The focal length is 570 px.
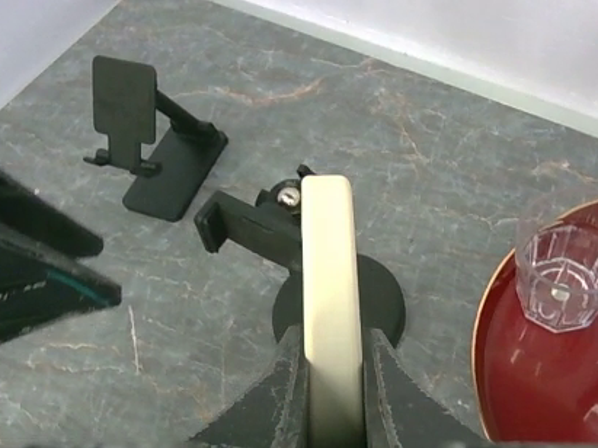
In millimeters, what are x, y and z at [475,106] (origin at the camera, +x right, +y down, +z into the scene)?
(178, -118, 570)

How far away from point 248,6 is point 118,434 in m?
0.528

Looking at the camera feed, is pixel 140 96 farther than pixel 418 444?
Yes

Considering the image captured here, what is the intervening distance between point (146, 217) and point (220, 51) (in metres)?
0.237

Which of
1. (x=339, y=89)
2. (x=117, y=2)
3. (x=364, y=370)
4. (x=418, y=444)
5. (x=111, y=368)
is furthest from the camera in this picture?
(x=117, y=2)

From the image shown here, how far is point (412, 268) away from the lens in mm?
488

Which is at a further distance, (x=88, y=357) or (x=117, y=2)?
(x=117, y=2)

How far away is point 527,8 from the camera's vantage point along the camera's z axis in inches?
20.10

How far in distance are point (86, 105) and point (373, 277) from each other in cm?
42.7

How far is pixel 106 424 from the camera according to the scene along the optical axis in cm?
47.5

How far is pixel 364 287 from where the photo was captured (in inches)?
18.55

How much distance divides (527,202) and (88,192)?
17.55 inches

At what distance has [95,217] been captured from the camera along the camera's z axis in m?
0.603

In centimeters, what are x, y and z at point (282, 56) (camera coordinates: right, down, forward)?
(-1.7, -19.3, 67.4)

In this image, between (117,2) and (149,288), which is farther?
(117,2)

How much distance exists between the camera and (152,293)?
1.759ft

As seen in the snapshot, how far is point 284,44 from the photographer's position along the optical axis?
2.245 ft

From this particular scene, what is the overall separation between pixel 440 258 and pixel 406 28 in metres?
0.275

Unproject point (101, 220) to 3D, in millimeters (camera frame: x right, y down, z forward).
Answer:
(-201, -3, 600)

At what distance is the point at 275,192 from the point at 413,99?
309 millimetres

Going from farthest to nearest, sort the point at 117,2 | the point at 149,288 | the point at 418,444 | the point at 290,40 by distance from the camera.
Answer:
the point at 117,2, the point at 290,40, the point at 149,288, the point at 418,444

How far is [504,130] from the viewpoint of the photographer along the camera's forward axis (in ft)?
1.791

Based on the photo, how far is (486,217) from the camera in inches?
19.60
